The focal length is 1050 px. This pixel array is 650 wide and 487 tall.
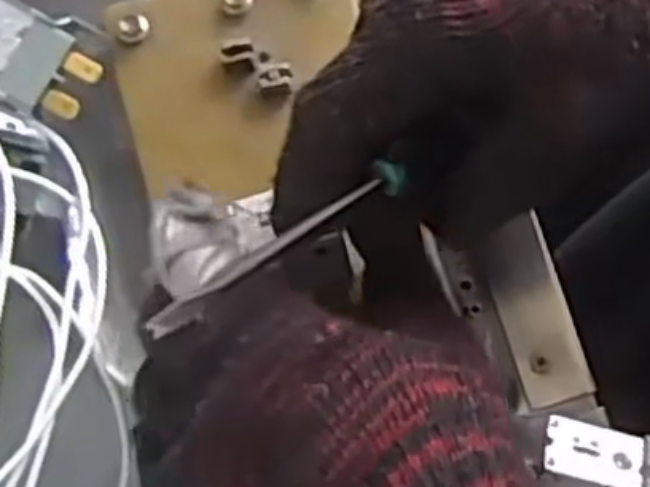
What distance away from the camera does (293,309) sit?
0.308 meters

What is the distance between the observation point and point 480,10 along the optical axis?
28.8 cm

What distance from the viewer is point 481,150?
1.051ft

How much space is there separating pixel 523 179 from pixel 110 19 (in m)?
0.196

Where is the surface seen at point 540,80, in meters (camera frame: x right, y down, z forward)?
(0.061, -0.046, 0.291)

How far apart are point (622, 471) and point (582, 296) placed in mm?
277

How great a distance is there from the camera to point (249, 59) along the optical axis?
41.5 cm

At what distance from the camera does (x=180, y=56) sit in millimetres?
429

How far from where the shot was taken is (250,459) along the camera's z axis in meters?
0.302

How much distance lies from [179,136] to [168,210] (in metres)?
0.082

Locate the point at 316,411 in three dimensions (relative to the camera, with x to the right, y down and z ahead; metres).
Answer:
(-0.002, 0.047, 0.293)

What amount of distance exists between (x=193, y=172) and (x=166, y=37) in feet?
0.196

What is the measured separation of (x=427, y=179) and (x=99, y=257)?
0.369 feet

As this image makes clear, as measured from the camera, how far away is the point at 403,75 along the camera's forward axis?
11.55 inches

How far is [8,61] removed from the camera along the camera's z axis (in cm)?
36.7

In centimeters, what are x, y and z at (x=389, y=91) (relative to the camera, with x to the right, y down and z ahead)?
(1.9, -4.2, 29.6)

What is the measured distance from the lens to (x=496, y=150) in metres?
0.317
